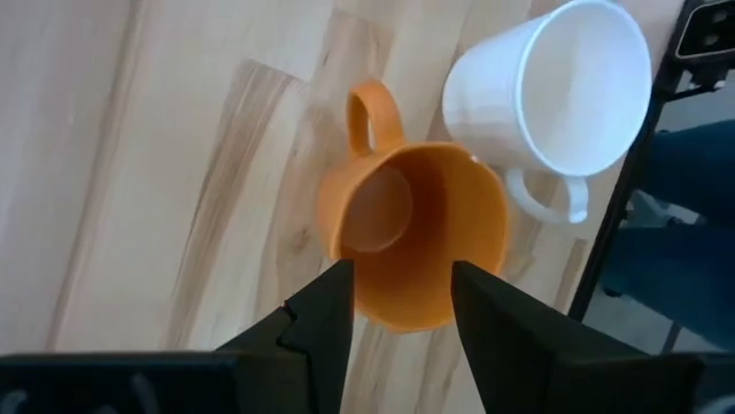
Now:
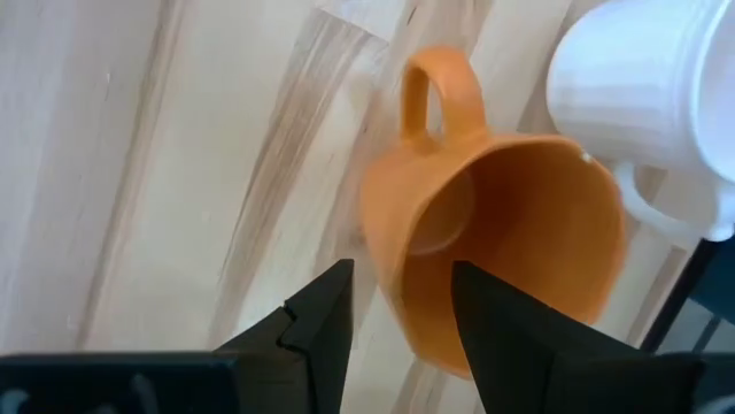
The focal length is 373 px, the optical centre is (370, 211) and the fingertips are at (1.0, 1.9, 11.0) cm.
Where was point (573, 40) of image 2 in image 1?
[461, 72]
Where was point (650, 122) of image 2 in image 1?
[507, 132]
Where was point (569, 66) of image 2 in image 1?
[461, 92]
